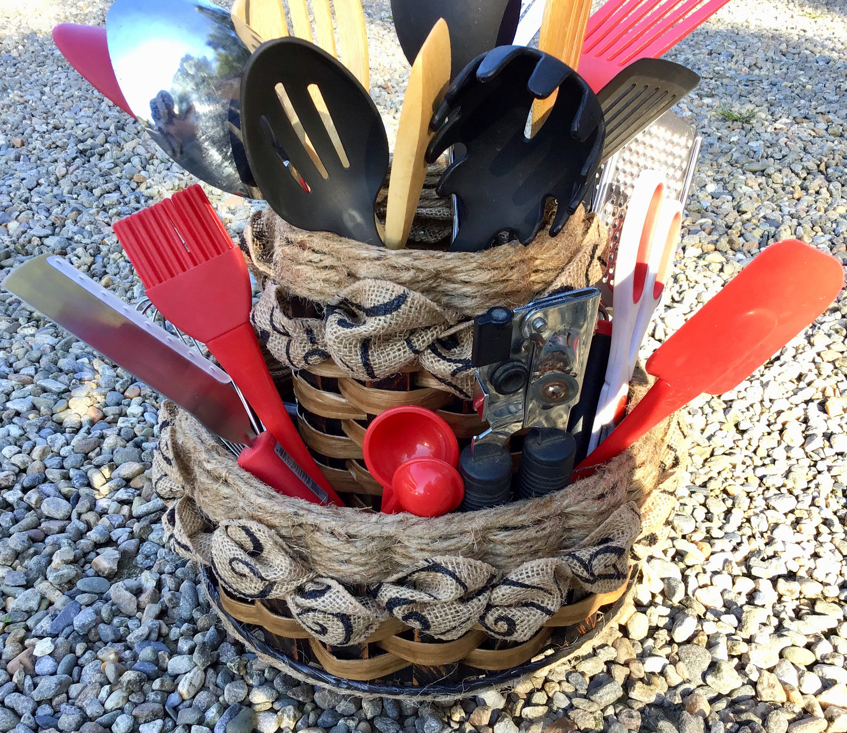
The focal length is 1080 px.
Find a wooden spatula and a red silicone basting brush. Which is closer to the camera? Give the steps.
Wooden spatula: at (417, 133), depth ≈ 46.6 cm
Red silicone basting brush: at (213, 305), depth ≈ 52.8 cm
Compare the depths: 46.6 < 52.8
Closer to the camera: wooden spatula
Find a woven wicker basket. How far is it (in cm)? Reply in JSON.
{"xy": [407, 562], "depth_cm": 51.2}
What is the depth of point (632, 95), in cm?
51.7
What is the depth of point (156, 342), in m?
0.521
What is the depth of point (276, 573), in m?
0.511
